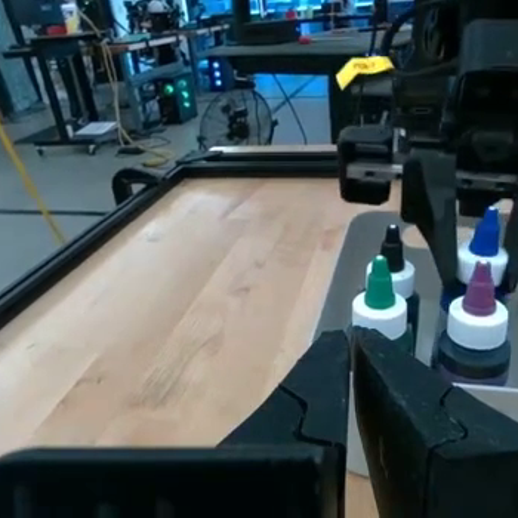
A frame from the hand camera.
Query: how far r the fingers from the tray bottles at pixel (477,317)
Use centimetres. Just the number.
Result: 14.4
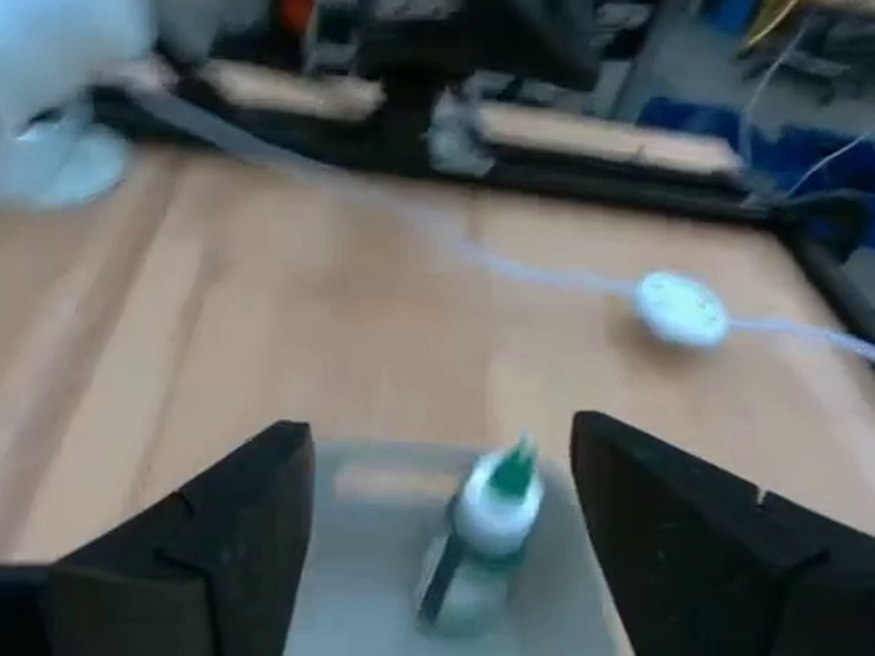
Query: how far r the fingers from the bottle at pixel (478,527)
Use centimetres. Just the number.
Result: 13.7
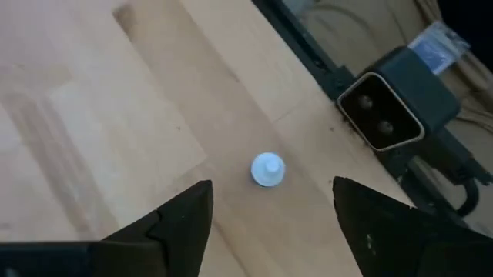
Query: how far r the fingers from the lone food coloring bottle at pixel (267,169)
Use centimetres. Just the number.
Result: 1.1
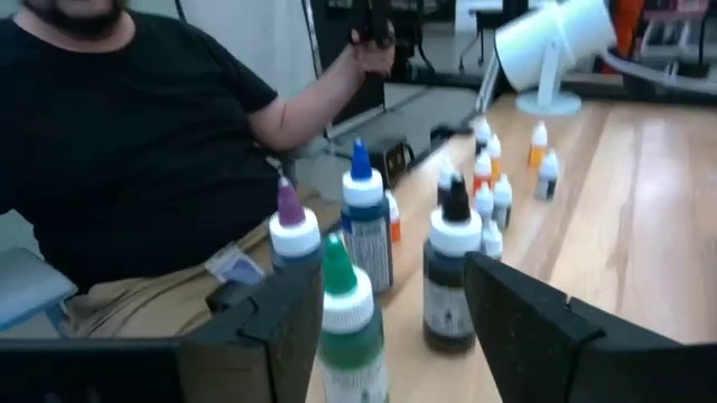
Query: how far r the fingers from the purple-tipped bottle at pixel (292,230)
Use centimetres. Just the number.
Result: 10.4
